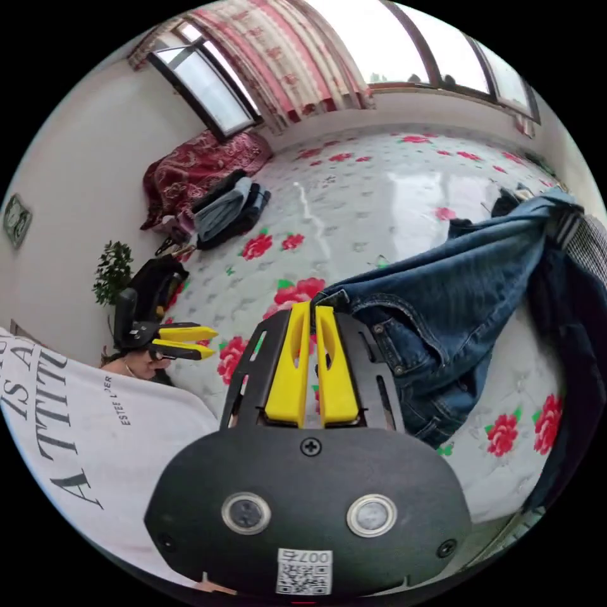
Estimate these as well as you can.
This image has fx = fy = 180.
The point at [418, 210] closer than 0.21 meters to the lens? no
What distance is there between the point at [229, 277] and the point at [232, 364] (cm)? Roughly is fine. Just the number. 34
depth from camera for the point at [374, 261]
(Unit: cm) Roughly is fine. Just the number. 42
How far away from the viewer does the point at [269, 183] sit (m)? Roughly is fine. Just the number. 1.01
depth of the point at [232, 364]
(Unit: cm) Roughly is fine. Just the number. 45
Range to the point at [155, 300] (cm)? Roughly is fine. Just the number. 69
